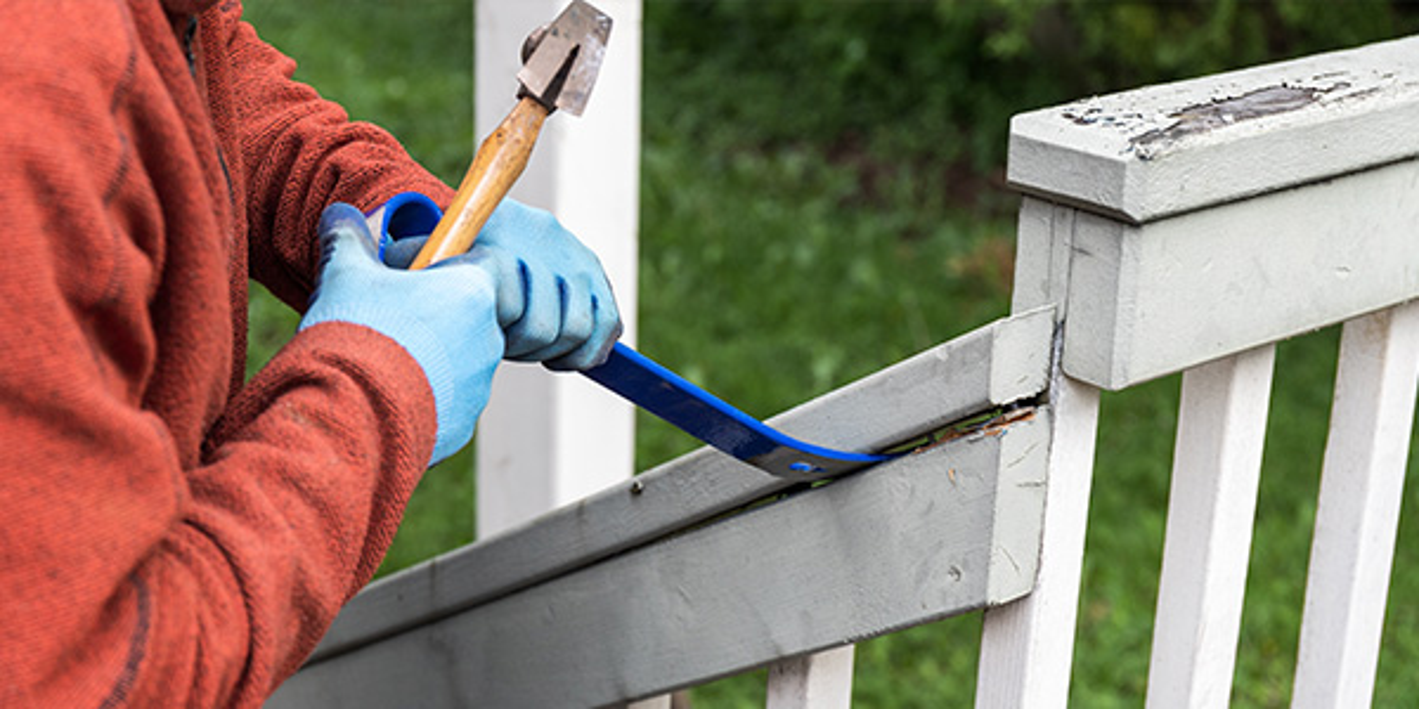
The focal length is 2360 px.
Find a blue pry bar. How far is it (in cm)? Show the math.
Location: (720, 419)
Endpoints: (582, 372), (890, 459)
Size in the image = sqrt((890 - 582)**2 + (459 - 372)**2) = 320 px
Physical size ~ 19.2 cm
Distance = focal length * physical size / size in the image = 2360 * 19.2 / 320 = 141.6 cm
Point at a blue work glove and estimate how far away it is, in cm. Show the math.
Location: (415, 317)
Endpoints: (320, 220), (486, 405)
Size in the image = sqrt((486 - 320)**2 + (405 - 220)**2) = 249 px
Physical size ~ 14.1 cm
Distance = focal length * physical size / size in the image = 2360 * 14.1 / 249 = 133.6 cm
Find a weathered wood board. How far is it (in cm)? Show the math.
Location: (710, 478)
Endpoints: (313, 655), (1051, 336)
Size in the image = sqrt((1051 - 313)**2 + (655 - 336)**2) = 804 px
Physical size ~ 50.6 cm
Distance = focal length * physical size / size in the image = 2360 * 50.6 / 804 = 148.5 cm
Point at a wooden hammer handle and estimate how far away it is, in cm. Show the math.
Location: (486, 183)
Endpoints: (422, 268), (538, 102)
Size in the image = sqrt((538 - 422)**2 + (268 - 102)**2) = 203 px
Physical size ~ 12.0 cm
Distance = focal length * physical size / size in the image = 2360 * 12.0 / 203 = 139.5 cm
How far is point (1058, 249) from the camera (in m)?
1.30
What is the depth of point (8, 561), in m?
1.14
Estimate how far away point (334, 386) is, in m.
1.28
